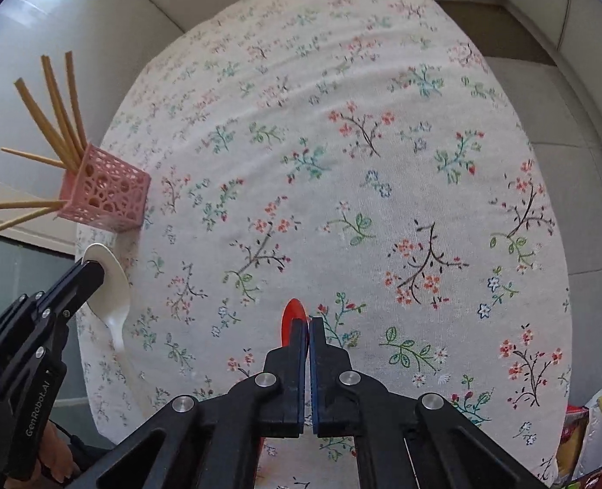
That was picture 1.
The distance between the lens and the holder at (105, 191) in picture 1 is 0.228m.
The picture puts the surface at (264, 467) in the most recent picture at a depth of 0.163m.
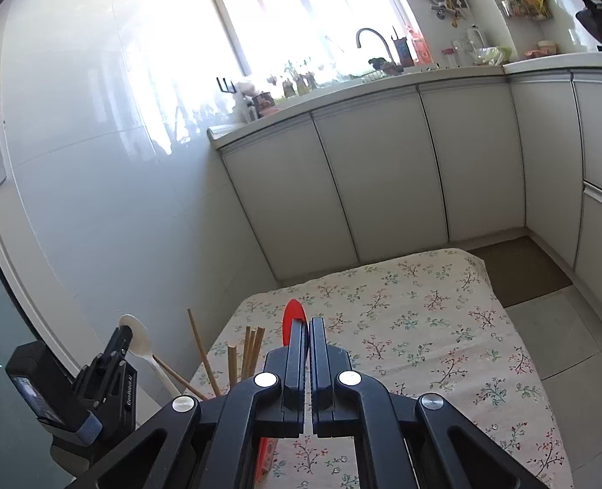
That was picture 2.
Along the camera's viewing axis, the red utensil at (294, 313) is 0.127m out.
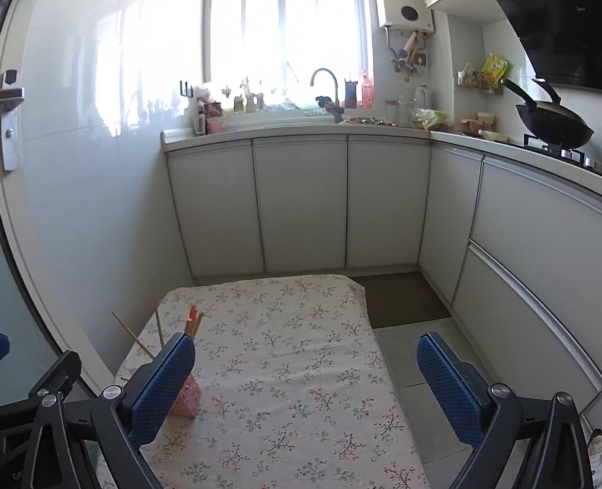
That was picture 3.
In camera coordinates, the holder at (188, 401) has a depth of 0.401m.
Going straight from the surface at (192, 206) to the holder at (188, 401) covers 0.952m.
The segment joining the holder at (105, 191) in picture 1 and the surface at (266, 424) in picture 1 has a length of 0.284m.
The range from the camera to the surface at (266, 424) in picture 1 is 0.064m.
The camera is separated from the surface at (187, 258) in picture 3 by 1.290m.
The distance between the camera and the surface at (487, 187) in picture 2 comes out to 0.860m.
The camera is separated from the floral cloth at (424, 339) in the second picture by 0.396m.
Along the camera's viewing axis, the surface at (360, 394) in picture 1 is 0.067m out.
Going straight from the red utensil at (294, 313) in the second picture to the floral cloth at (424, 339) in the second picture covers 0.364m.
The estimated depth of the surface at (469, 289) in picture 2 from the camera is 0.440m.
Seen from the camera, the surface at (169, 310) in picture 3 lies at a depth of 0.716m.
